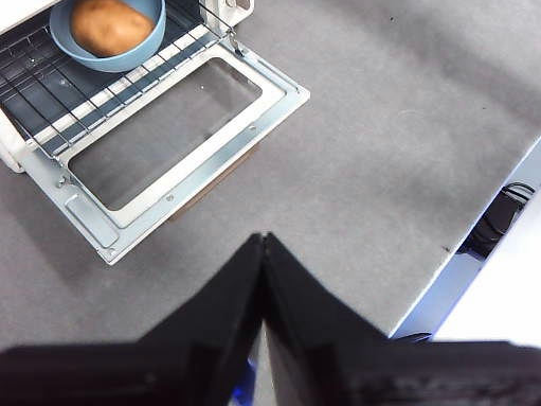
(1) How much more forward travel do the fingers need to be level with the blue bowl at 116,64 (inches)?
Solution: It's 16.1 in.
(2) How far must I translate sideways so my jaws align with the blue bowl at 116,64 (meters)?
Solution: Best guess: 0.156 m to the left.
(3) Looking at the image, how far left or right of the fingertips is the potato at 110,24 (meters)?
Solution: Estimate: 0.156 m to the left.
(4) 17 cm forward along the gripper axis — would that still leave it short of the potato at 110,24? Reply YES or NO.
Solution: YES
